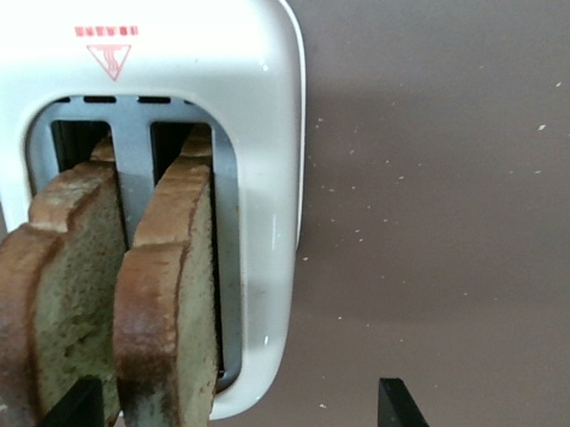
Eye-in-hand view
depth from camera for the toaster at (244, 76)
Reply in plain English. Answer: Maybe 17.3 cm.
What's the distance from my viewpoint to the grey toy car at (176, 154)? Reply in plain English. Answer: I can't answer that: there isn't a grey toy car in the photo.
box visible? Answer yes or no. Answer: no
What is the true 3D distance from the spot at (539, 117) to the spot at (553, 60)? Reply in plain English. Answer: Straight line: 3.8 cm.
